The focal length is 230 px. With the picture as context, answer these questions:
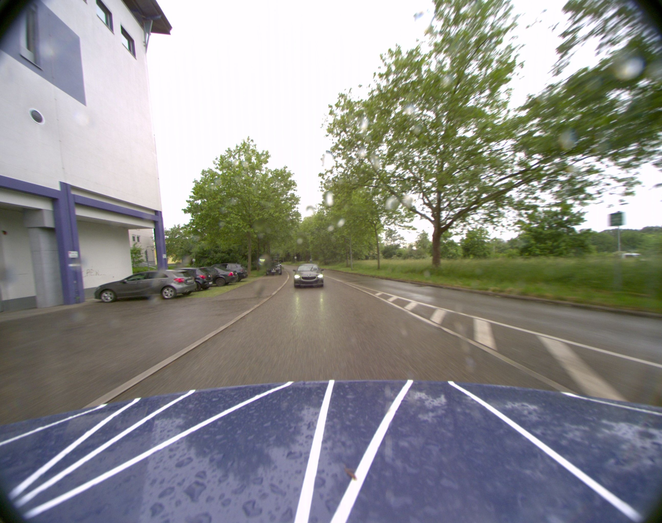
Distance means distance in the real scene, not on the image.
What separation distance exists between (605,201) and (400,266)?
1355 cm

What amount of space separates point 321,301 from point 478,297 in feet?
21.3

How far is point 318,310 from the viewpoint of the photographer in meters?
8.22

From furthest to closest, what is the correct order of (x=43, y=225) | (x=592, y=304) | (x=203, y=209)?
(x=203, y=209), (x=43, y=225), (x=592, y=304)

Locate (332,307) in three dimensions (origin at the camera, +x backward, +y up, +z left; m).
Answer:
(-8.63, -1.61, -0.02)

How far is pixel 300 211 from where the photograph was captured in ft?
90.8

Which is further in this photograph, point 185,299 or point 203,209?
point 203,209

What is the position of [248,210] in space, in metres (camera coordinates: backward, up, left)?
(-24.32, 5.63, 8.79)

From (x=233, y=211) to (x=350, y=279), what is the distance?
12.3 m

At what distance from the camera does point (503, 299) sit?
28.3 feet

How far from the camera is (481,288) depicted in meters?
10.5

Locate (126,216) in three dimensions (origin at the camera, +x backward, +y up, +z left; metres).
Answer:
(-14.76, 2.99, 13.05)

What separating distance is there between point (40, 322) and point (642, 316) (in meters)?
17.9

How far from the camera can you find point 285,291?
14.0m

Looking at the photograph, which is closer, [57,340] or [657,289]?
[57,340]

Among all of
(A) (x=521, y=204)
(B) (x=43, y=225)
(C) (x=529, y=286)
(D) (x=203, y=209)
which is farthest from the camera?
(D) (x=203, y=209)

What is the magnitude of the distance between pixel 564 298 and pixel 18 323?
719 inches

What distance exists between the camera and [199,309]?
9.09m

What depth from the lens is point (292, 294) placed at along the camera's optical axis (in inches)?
490

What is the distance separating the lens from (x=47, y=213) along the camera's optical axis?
10.5 m

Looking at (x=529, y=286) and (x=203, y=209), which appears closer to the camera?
(x=529, y=286)

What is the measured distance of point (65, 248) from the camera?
10.8 m

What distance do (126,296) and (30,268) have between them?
16.3ft
